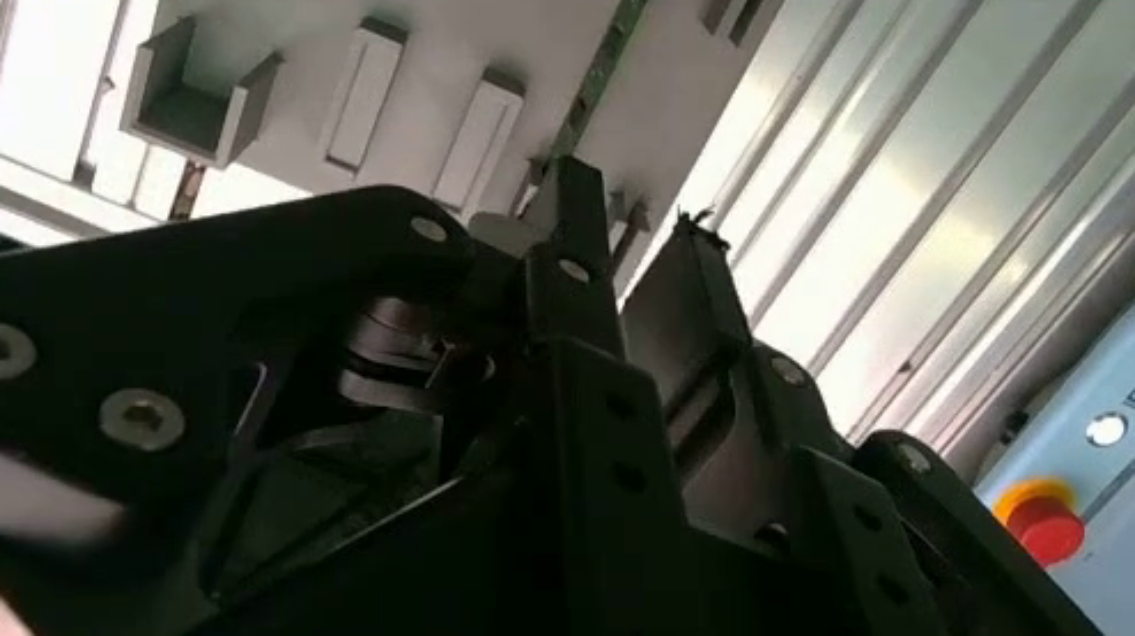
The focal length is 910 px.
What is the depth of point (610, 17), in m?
0.33
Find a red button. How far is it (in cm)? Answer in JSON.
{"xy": [1046, 526], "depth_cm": 38.2}
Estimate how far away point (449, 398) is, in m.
0.11
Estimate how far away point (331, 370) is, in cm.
10.3
